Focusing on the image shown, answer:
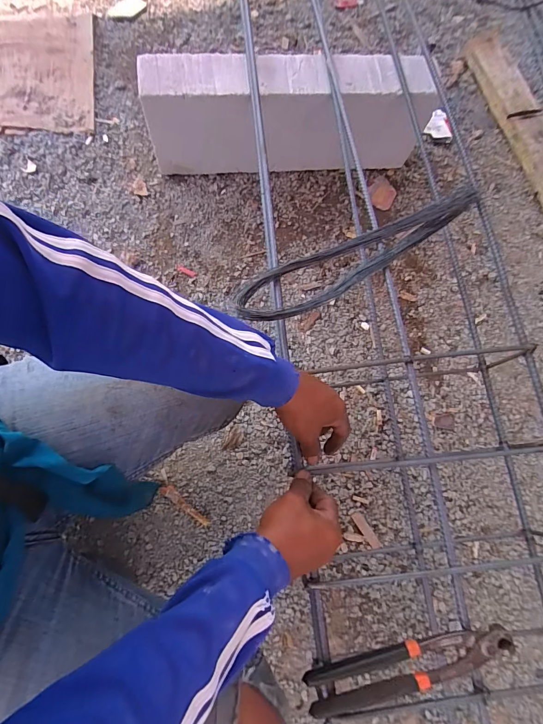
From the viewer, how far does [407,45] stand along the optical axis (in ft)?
3.482

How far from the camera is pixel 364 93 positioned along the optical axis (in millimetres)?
694

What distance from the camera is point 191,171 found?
80.2cm

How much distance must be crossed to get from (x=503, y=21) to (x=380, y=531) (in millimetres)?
1541

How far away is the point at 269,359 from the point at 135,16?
105.4cm

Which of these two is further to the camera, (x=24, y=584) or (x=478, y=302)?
(x=478, y=302)

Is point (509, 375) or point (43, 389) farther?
point (509, 375)

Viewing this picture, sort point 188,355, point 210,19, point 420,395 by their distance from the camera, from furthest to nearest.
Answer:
point 210,19 → point 420,395 → point 188,355

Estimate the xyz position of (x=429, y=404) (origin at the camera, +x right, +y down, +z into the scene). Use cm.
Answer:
(32.9, 8.9, 73.5)

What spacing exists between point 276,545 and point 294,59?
82.9 cm

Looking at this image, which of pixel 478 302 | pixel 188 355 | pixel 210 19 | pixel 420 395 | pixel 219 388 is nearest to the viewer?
pixel 188 355

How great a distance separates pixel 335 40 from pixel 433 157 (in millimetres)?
461

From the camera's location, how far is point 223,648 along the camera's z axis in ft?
0.869

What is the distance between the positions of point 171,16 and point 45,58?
13.31 inches

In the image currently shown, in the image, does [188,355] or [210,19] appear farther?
[210,19]

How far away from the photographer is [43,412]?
1.202 ft

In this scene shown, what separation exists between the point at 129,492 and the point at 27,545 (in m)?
0.104

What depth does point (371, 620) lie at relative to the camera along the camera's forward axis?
61.6 cm

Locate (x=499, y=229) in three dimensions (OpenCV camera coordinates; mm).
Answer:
(569, -331, 879)

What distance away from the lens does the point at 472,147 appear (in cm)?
94.5

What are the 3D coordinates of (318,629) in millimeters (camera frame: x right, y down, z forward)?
(53, 300, 396)

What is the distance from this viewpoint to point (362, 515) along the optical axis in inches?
26.22

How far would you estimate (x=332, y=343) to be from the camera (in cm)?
75.2
